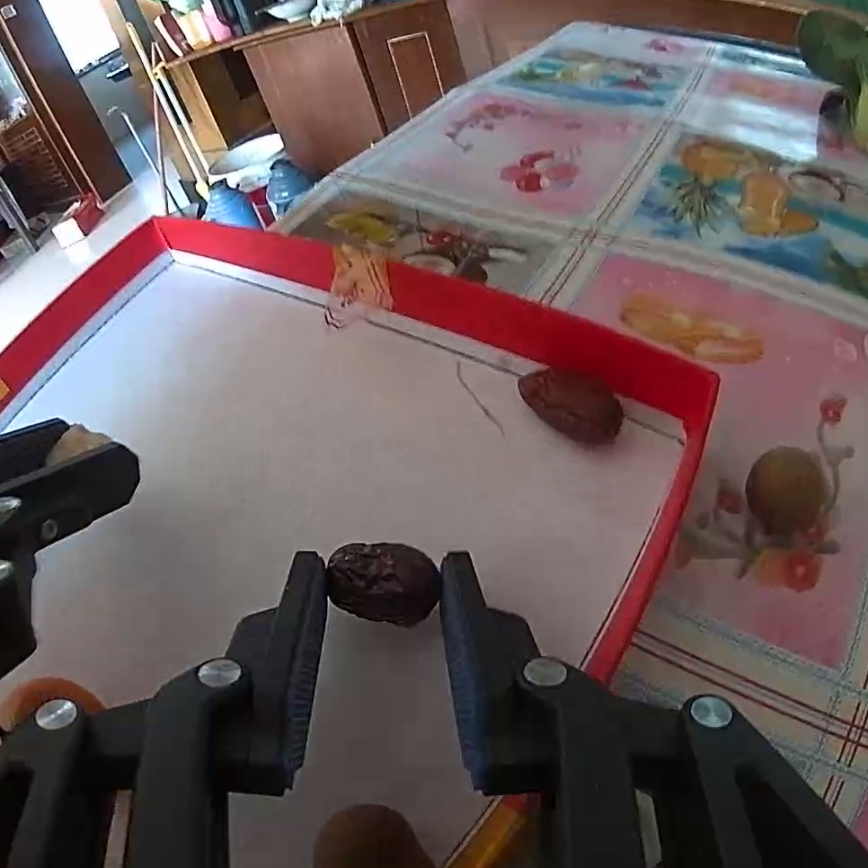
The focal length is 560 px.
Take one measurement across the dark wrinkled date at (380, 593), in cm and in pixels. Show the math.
Physical span ≈ 1.8 cm
Edges: (376, 622), (389, 543)
Span in pixels = sqrt((389 - 376)^2 + (622 - 543)^2) = 80 px
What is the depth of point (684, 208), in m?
0.212
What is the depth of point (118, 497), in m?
0.140
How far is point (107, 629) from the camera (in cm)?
14.5
